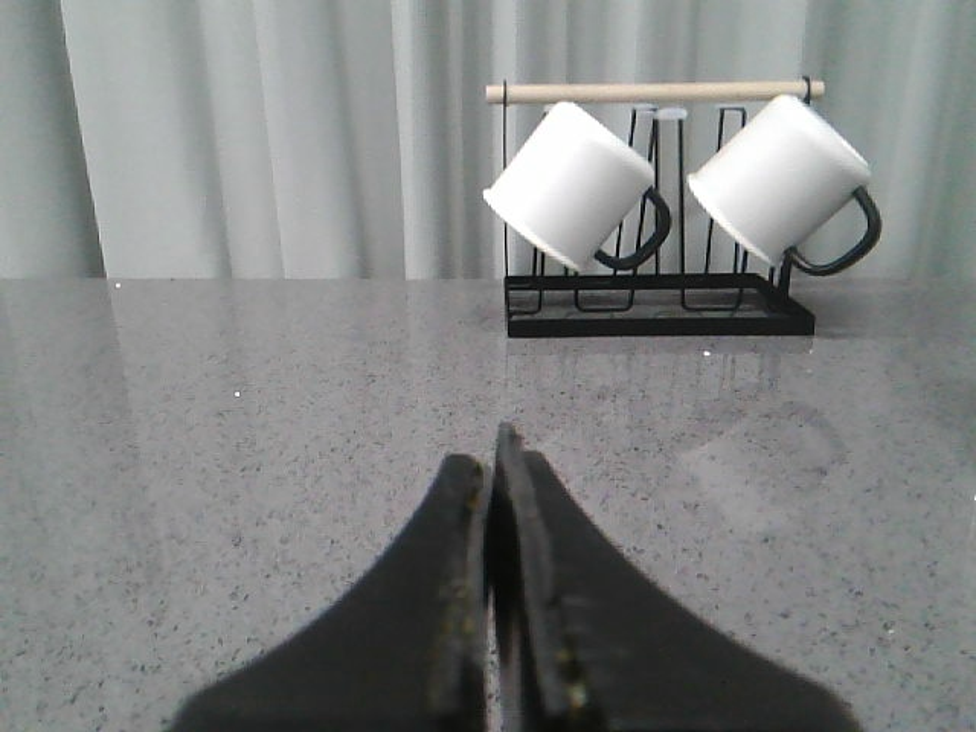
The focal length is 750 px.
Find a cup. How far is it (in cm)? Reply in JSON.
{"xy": [568, 189], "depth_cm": 48.8}
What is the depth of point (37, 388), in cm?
48.1
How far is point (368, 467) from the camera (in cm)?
37.7
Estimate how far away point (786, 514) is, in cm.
33.4
